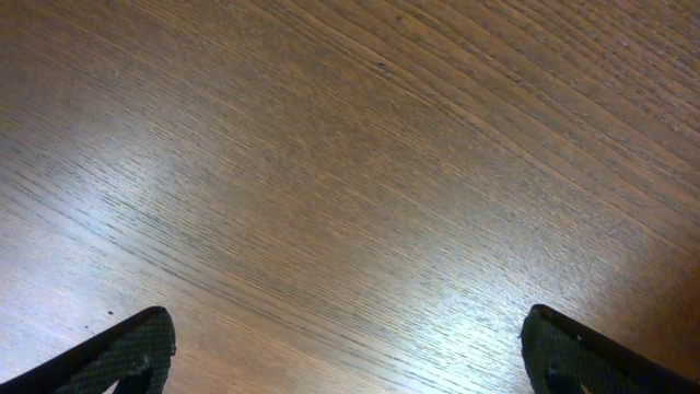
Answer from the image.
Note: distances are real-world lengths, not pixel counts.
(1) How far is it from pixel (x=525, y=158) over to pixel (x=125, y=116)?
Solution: About 20.2 cm apart.
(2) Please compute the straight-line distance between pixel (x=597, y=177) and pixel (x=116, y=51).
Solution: That's roughly 23.8 cm.
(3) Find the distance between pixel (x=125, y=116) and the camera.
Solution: About 18.4 cm from the camera.
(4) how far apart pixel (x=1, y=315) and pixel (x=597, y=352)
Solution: About 37.0 cm apart.
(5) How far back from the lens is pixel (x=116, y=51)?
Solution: I'd estimate 17.1 cm.
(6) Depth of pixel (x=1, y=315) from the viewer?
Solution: 26.3 cm.
